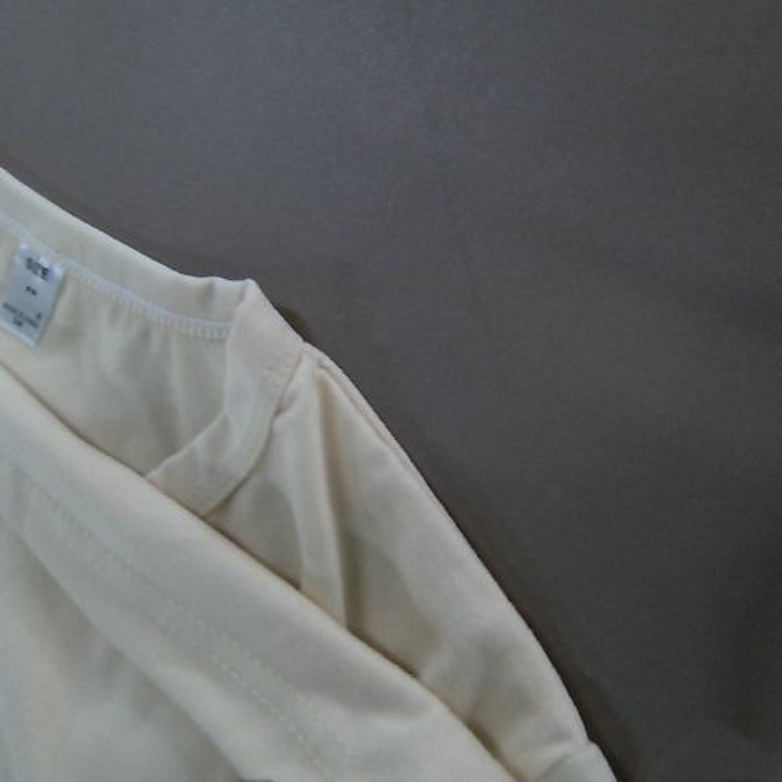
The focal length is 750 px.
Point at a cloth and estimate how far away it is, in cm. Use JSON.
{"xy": [186, 569], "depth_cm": 19.7}
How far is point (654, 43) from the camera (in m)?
0.16
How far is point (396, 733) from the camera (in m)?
0.17
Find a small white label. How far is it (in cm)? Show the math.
Position in the image: (23, 313)
Edge pixels: (14, 334), (43, 258)
Apparent size = sqrt((43 - 14)**2 + (334 - 258)**2) = 81 px
Actual size ~ 2.5 cm
Distance = focal length * actual size / apparent size = 750 * 2.5 / 81 = 23.1 cm
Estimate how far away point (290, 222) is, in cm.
19.5
